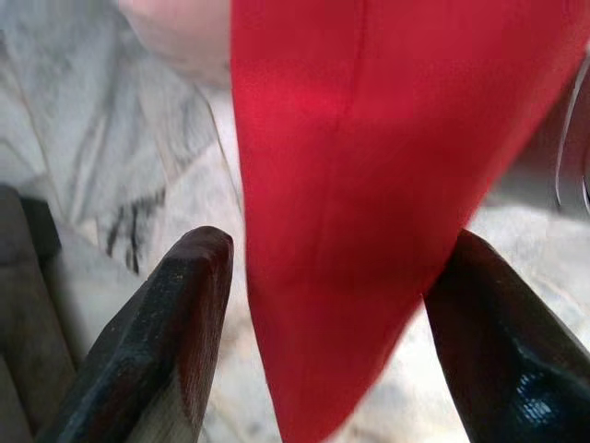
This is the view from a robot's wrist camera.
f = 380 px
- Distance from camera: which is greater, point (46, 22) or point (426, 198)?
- Point (46, 22).
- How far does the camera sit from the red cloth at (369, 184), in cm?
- 6.9 centimetres.
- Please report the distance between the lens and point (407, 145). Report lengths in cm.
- 6.6 centimetres.
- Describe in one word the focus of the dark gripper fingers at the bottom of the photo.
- Blurry
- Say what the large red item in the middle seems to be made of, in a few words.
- Fabric or cloth
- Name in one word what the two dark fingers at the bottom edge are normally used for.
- Gripping
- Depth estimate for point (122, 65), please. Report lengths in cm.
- 77.7 centimetres.
